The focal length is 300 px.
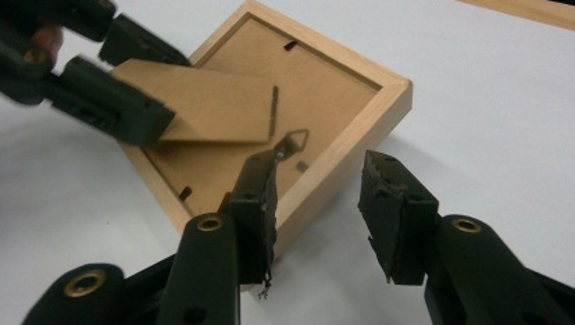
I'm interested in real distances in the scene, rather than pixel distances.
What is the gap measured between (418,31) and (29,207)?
32.6 centimetres

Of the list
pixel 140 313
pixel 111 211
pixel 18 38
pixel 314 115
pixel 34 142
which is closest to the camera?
pixel 140 313

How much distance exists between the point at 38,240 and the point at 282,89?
16.1cm

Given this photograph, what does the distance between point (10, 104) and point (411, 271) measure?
31.6cm

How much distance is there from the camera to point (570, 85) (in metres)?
0.22

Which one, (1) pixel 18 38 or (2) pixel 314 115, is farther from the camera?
(2) pixel 314 115

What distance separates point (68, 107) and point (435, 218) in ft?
0.43

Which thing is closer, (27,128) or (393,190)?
(393,190)

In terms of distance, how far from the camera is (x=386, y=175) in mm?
85

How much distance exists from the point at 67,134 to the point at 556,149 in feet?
1.08

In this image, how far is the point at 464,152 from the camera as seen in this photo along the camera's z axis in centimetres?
18.7

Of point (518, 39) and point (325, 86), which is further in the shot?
point (518, 39)

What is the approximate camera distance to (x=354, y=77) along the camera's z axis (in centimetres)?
14.4

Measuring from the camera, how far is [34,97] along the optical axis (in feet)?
0.37

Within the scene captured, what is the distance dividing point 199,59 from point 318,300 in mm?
147

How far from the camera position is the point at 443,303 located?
6.0cm

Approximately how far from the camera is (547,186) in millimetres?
168

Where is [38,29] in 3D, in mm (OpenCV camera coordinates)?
(-114, -61, 138)

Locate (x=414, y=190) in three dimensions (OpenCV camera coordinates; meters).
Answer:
(0.032, 0.007, 0.075)

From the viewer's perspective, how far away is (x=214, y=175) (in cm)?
14.8

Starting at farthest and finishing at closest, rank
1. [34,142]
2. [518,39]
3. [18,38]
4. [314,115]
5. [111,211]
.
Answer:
[518,39] > [34,142] > [111,211] > [314,115] > [18,38]

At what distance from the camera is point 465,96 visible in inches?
8.54

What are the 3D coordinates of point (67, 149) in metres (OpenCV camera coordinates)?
(-0.155, -0.009, 0.211)
